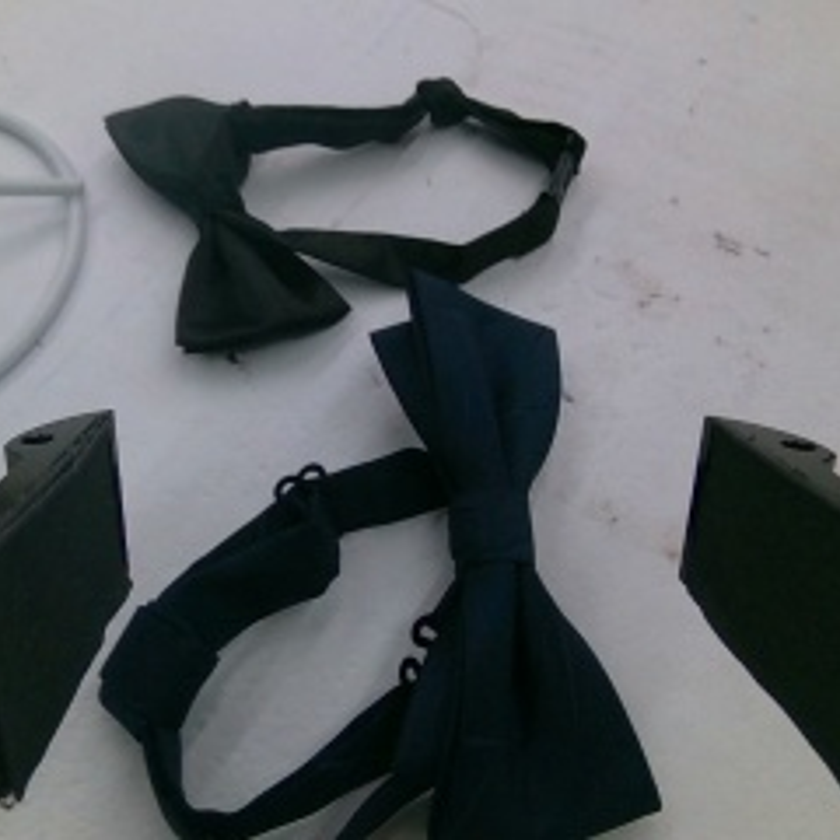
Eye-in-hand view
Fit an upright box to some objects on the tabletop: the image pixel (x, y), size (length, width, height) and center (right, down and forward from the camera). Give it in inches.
1. black bow tie: [246, 285], [5.0, 3.7, 0.7], [-0.7, -2.8, 8.9] in

